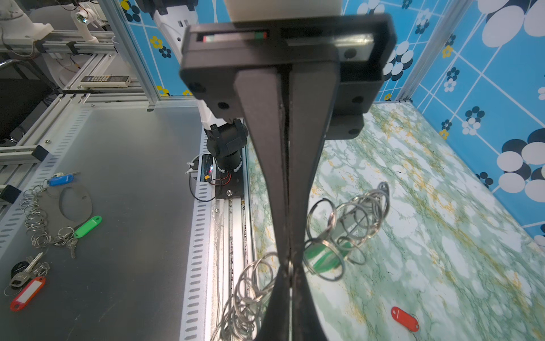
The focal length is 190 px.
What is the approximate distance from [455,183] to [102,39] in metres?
1.45

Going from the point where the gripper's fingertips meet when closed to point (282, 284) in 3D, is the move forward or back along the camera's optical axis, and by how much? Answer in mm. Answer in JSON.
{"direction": "back", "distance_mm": 18}

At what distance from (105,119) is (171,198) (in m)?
0.37

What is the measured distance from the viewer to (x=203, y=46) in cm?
9.1

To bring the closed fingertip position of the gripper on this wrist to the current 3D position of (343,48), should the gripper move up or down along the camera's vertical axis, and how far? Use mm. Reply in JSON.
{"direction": "up", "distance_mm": 103}

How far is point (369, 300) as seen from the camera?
14.93 inches

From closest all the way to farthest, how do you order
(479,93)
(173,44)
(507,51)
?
(173,44)
(507,51)
(479,93)

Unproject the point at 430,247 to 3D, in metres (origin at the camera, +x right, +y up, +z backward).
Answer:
(0.337, -0.183, -0.455)

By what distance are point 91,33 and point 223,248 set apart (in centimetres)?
107.7

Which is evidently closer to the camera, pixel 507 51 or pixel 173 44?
pixel 173 44

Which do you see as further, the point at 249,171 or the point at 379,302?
the point at 249,171

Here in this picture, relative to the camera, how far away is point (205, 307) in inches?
13.59

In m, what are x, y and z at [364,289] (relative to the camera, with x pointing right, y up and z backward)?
(0.156, -0.237, -0.390)

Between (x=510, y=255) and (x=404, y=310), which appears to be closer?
(x=404, y=310)

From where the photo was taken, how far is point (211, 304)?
0.35 meters

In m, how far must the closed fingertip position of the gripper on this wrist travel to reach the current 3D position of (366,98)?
0.10

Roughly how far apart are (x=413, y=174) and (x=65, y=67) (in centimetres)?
133.0

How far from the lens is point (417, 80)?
81.6cm

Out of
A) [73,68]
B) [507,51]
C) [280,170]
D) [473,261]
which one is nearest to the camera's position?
[280,170]

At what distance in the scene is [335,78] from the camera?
0.274ft

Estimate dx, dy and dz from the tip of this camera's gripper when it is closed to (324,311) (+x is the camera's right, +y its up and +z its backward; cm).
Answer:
(6.9, -20.9, -26.7)

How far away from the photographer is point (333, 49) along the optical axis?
8.8 centimetres

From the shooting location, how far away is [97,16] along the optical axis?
79.0 centimetres

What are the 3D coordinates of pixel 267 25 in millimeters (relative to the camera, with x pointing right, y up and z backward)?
(-10, 62, -90)

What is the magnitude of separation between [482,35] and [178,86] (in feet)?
3.27

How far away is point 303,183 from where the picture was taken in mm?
82

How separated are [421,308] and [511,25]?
74.7 centimetres
